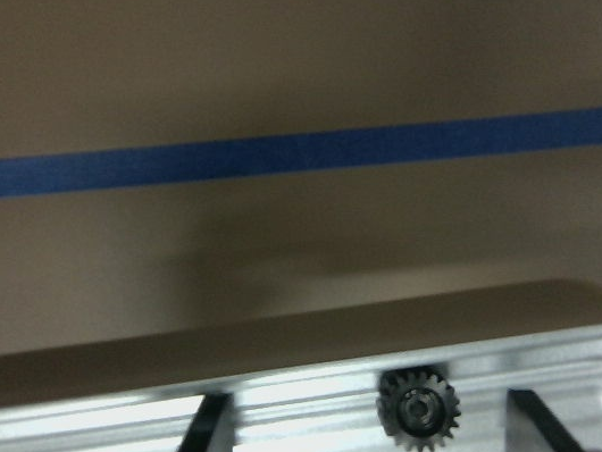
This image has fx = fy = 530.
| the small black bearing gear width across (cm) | 2 |
